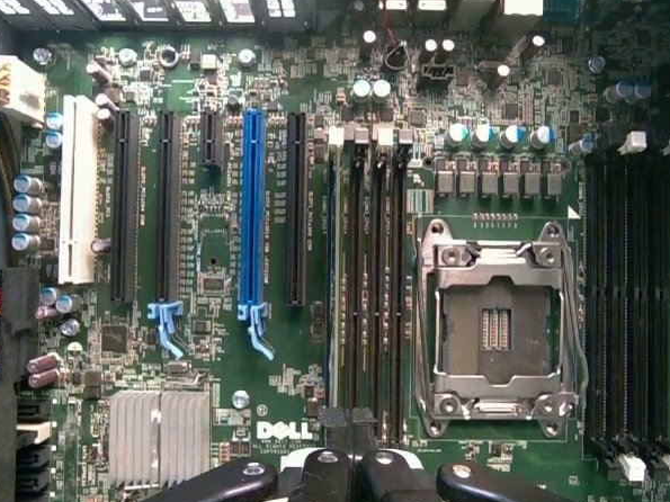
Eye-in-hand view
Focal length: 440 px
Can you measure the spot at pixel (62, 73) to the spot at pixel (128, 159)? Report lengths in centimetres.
5.8 cm

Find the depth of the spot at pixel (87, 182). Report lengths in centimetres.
20.6 cm

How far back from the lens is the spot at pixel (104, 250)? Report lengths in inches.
8.0 in

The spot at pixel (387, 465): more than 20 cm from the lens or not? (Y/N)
N

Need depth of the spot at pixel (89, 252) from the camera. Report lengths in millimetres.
206 mm

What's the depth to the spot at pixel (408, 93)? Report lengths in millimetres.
217 mm

